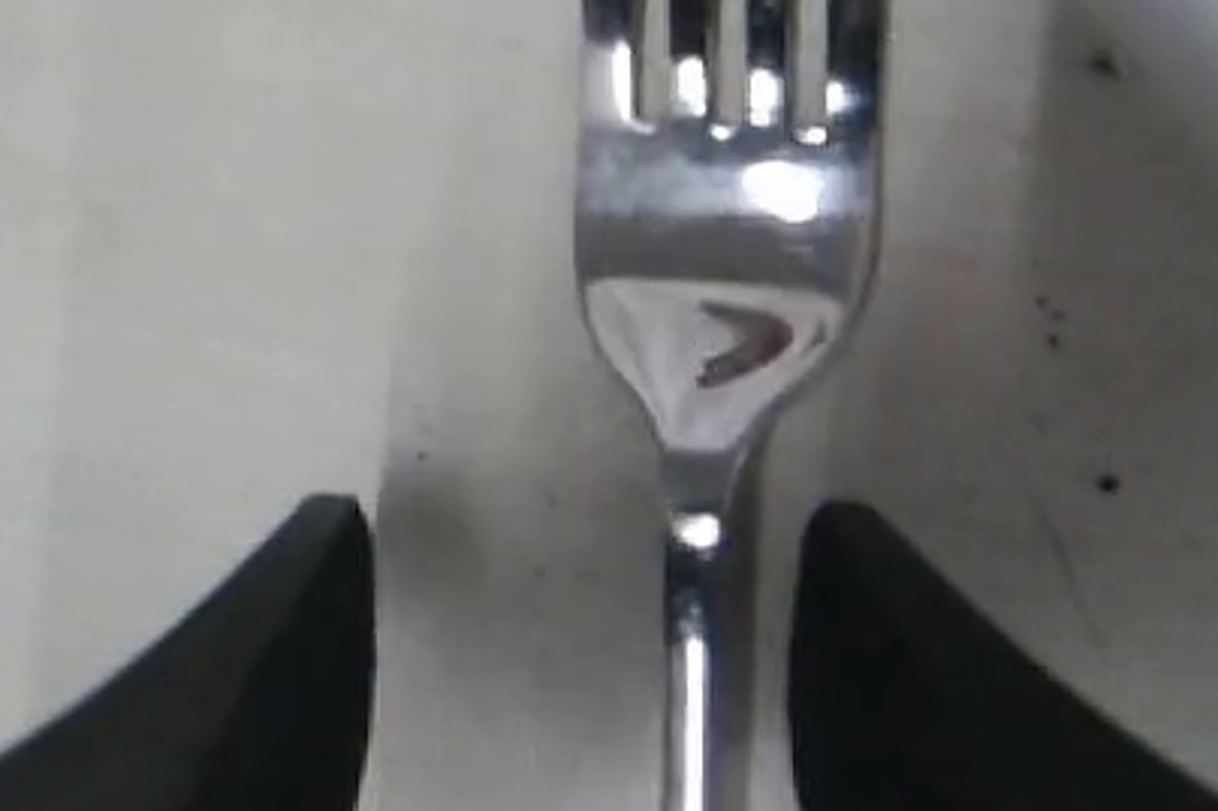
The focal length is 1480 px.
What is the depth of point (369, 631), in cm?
11.6
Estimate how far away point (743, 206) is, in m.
0.125
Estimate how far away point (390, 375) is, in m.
0.134
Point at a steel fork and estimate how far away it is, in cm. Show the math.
Location: (725, 227)
Edges: (582, 294), (863, 296)
Size in pixels = √((863 - 582)² + (296 - 294)²) = 281 px
True size ≈ 2.4 cm
Depth = focal length × true size / size in pixels = 1480 × 2.4 / 281 = 12.6 cm
